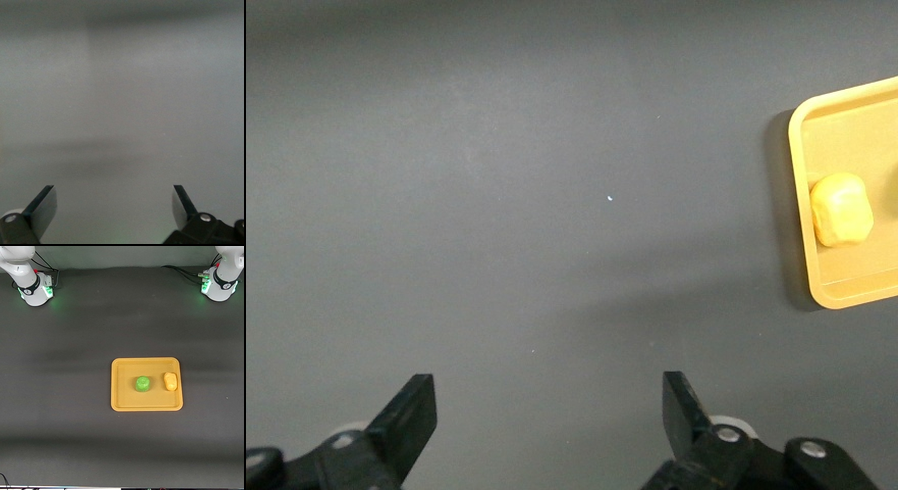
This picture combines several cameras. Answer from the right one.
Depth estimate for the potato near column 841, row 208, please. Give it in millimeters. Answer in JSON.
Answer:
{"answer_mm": 452}
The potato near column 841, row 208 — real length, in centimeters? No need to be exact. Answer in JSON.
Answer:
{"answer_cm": 9}
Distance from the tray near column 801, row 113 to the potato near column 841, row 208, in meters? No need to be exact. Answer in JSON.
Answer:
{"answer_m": 0.12}
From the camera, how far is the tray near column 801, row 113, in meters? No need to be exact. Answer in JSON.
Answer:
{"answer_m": 0.45}
